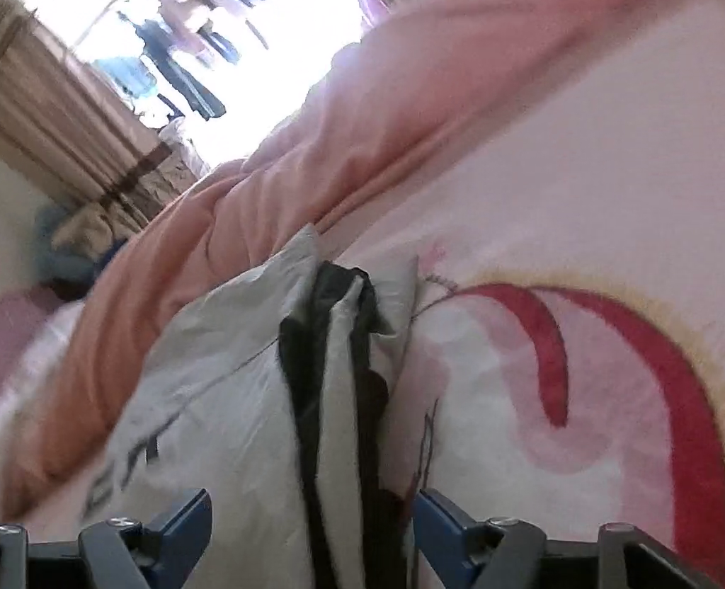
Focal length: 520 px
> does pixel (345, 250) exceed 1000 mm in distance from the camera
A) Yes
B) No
B)
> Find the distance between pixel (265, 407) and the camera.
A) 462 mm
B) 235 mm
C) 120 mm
B)
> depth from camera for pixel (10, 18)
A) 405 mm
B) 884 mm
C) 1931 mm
C)
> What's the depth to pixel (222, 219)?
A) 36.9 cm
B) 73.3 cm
B)
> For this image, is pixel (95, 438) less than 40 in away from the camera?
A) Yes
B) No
A)
